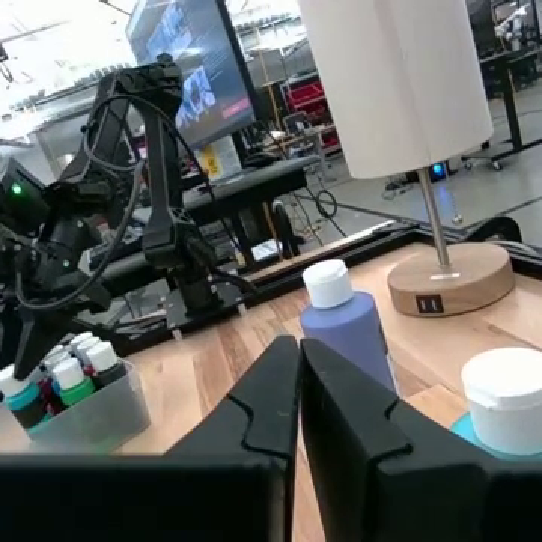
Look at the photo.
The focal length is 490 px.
**Tell me the sideways offset of the tall teal bottle seen at (520, 410) relative to the end effector.**
Estimate: 83 mm right.

**How far forward of the tool tip is the tall teal bottle seen at (520, 410), along the tool axis?**
47 mm in the pointing direction.

**What vertical correction in the tool frame aligns the tool tip with the tall teal bottle seen at (520, 410)?**
Around 49 mm down, I think.

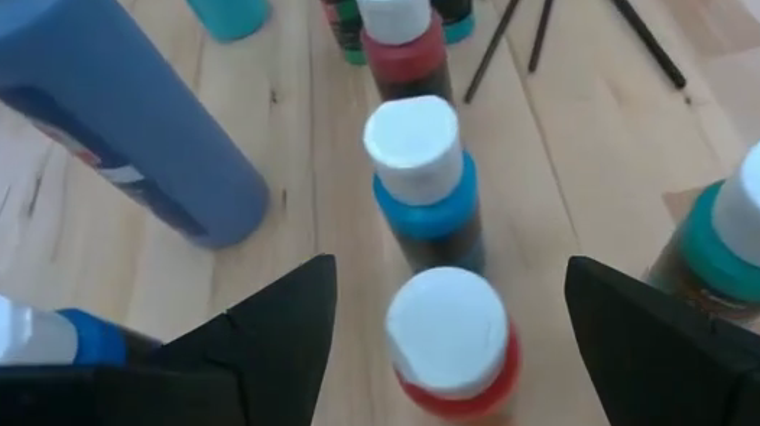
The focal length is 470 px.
**Tell me the sideways offset of the red bottle relative to the end effector.**
Estimate: 4 mm left.

**What vertical correction in the tool frame aligns the tool tip with the red bottle?**
Around 9 mm down, I think.

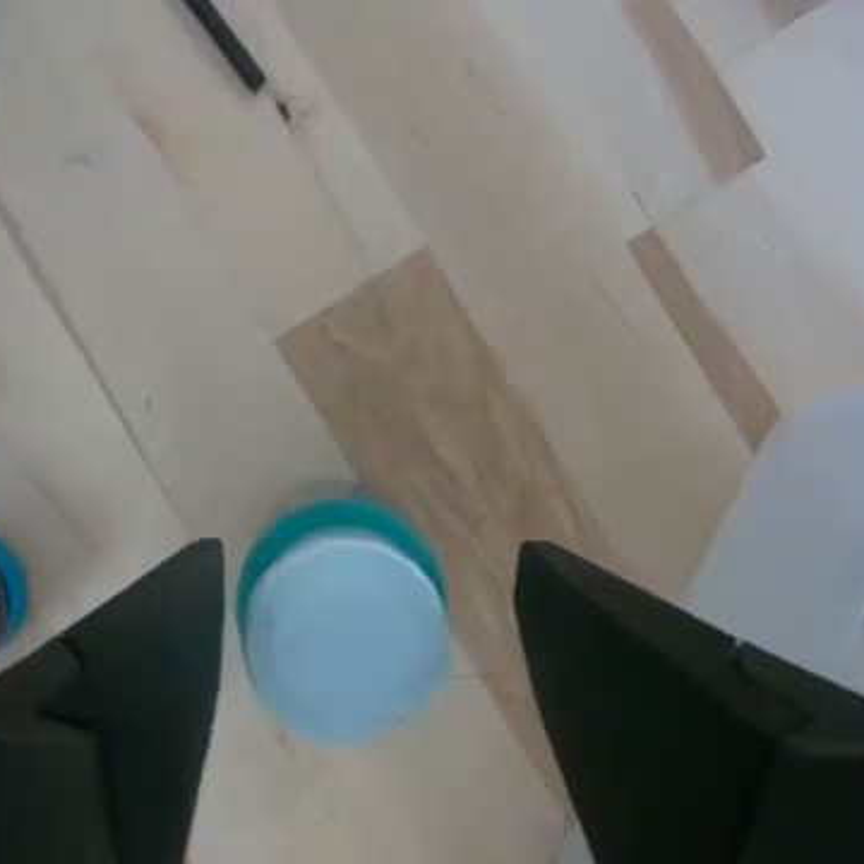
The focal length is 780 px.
**Tell me the sideways offset of the white cap relative to the end effector.**
Estimate: 7 mm left.

